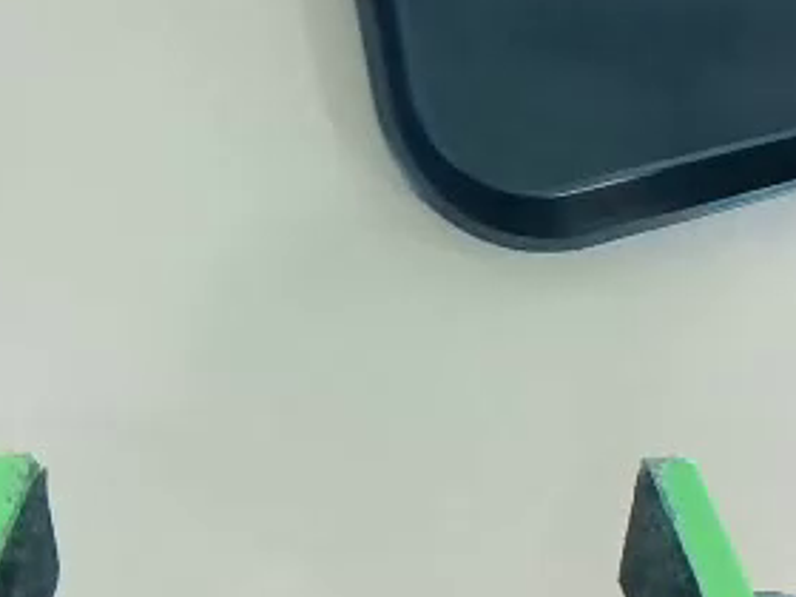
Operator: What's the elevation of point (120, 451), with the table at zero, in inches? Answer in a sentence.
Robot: It's 0.0 inches up.
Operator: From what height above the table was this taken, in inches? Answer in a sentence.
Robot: It's 11.4 inches up.
